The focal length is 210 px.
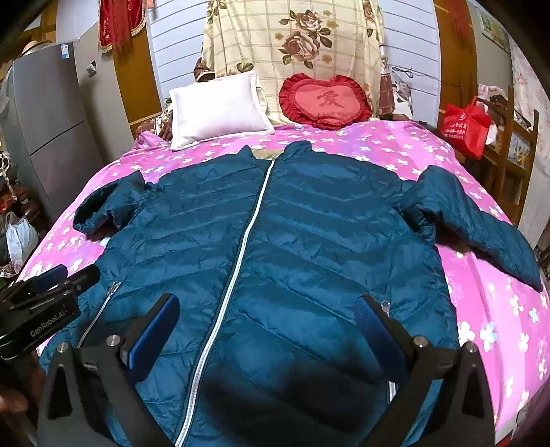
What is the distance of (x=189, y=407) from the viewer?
12.9 cm

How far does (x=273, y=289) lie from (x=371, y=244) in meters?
0.142

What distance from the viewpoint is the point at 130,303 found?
21.5 cm

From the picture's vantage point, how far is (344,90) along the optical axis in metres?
0.812

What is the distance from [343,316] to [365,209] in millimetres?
185

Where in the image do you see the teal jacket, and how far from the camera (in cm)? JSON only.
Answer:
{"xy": [261, 240], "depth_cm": 28.1}

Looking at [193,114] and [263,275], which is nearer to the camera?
[263,275]

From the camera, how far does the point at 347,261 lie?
234 mm

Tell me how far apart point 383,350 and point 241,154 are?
510mm

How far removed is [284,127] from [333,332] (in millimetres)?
879

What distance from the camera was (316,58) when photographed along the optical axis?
747mm

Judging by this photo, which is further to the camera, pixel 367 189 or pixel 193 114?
pixel 193 114

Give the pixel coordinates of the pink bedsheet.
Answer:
(481, 303)

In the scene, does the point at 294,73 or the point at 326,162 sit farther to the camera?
the point at 294,73

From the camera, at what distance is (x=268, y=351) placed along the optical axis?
167mm

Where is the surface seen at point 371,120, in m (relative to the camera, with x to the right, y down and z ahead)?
(0.502, -0.541, 0.799)

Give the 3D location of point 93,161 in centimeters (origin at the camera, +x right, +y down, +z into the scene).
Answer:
(-121.1, -51.8, 104.2)

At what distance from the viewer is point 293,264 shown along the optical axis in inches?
9.41

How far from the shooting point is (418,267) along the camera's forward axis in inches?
8.17
